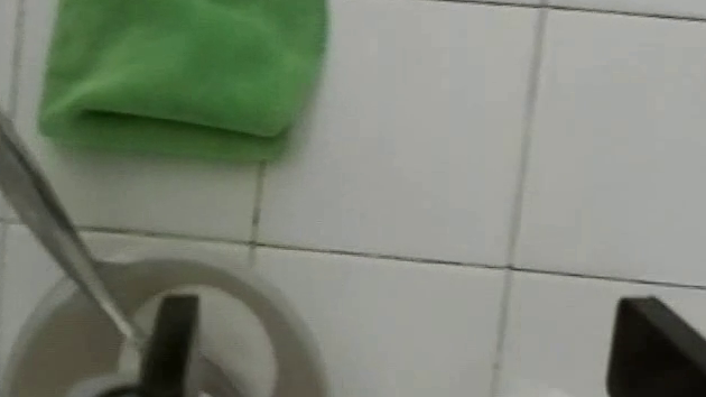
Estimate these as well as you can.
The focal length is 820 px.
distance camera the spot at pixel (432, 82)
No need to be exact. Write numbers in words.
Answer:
three hundred sixty millimetres
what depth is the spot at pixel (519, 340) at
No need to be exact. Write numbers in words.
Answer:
three hundred sixty-seven millimetres
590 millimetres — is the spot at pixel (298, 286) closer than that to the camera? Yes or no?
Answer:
yes
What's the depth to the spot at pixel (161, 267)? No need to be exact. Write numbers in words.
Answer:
three hundred twenty-six millimetres
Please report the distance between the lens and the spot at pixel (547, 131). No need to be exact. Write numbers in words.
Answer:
three hundred sixty-three millimetres
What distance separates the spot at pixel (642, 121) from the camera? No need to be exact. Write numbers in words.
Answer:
three hundred sixty-five millimetres
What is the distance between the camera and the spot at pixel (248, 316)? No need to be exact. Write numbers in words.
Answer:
three hundred thirty-nine millimetres
